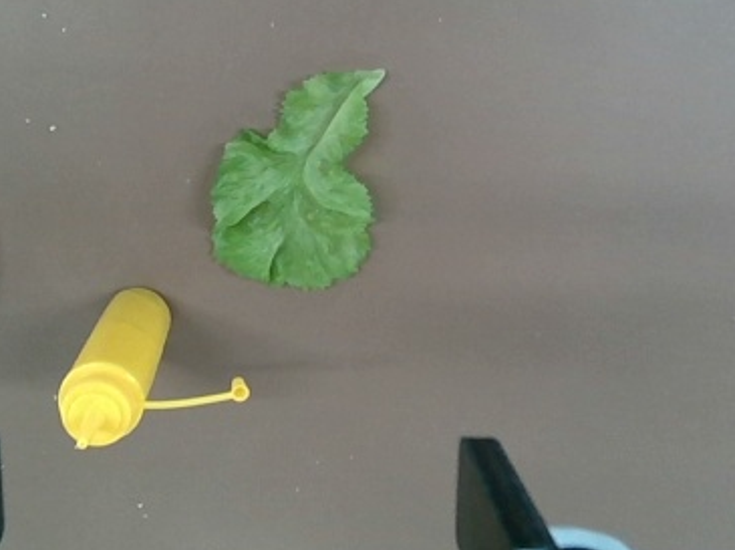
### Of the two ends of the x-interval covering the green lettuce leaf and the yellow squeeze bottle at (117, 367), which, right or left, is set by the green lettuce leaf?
right

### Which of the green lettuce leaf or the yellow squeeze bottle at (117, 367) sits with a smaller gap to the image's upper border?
the green lettuce leaf

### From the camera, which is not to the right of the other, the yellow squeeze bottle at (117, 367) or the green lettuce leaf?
the yellow squeeze bottle

